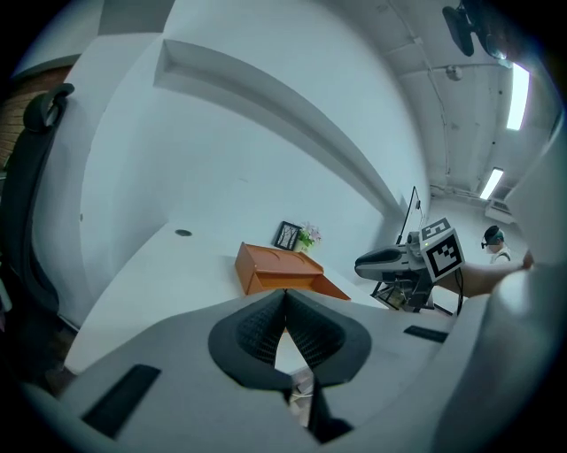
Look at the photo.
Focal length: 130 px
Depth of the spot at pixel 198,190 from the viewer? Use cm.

About 56.3 cm.

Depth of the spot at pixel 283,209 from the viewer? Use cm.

About 80.9 cm.

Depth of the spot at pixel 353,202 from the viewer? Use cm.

About 112.7 cm.

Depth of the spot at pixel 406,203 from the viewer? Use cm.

About 153.2 cm.

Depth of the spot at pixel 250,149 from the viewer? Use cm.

About 62.5 cm.

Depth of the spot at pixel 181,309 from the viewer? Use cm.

About 18.9 cm.

